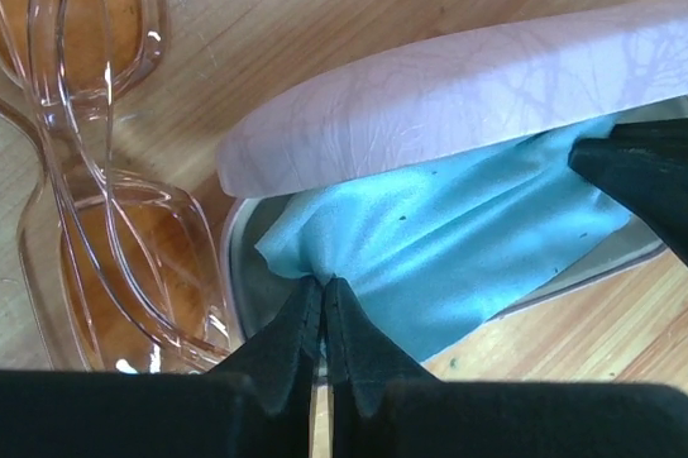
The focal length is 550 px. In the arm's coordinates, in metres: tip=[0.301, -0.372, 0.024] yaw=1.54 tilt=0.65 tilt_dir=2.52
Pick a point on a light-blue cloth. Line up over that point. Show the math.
Light-blue cloth: pixel (445, 234)
Spot straight below the gripper: (308, 267)
Error right in the picture ≈ 0.040 m
Error up in the picture ≈ 0.009 m
Picture right, in the arm's axes = (cos(yaw), sin(yaw)) = (cos(1.54), sin(1.54)) = (0.031, 1.000)
Picture up, in the arm's axes = (-sin(yaw), cos(yaw)) = (-1.000, 0.031)
Move = error right * picture right + error up * picture up = 0.040 * (0.031, 1.000) + 0.009 * (-1.000, 0.031) = (-0.008, 0.040) m
Goal = tip + move = (0.301, -0.372) + (-0.008, 0.040) = (0.293, -0.332) m
Distance to move = sqrt((-0.008)^2 + 0.040^2) = 0.041 m
Already lined up (within 0.02 m)? 0.041 >= 0.02, so no
